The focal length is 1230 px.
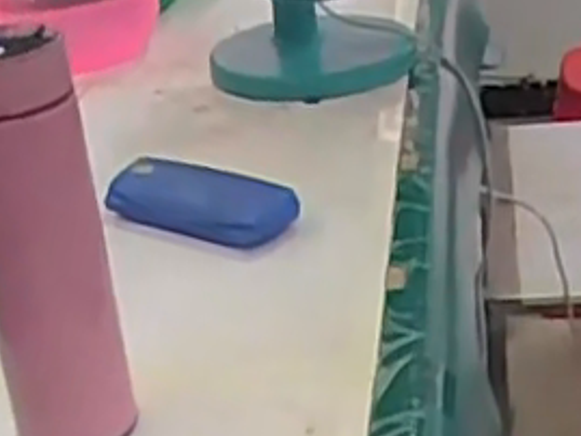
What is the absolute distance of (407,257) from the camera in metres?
0.803

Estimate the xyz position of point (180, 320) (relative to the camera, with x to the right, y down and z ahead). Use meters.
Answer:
(-0.065, 0.061, 0.736)

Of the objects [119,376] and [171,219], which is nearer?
[119,376]

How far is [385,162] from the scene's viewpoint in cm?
105.0

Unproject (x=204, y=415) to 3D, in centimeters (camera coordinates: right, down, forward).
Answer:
(-4.6, 10.5, 66.3)

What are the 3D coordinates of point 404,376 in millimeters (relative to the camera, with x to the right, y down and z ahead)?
(64, 88, 687)

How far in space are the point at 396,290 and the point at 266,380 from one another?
12.6 centimetres

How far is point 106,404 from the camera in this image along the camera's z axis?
65.2 cm

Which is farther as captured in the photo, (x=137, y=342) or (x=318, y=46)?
(x=318, y=46)

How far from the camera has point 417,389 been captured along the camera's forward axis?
675mm

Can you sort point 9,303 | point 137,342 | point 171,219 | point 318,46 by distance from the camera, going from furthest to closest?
point 318,46 → point 171,219 → point 137,342 → point 9,303

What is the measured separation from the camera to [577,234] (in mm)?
1417

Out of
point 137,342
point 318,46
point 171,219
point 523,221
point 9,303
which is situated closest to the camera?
point 9,303

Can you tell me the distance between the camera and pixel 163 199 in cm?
87.8

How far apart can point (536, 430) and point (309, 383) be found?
1.387 metres

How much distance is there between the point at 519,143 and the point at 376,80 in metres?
0.552

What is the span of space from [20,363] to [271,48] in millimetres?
552

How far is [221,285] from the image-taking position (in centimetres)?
78.6

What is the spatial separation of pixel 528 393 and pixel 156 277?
1.225 meters

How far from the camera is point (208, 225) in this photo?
849 millimetres

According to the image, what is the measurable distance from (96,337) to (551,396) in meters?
1.395

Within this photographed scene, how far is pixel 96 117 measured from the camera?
43.40 inches

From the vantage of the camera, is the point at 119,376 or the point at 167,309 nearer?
the point at 119,376
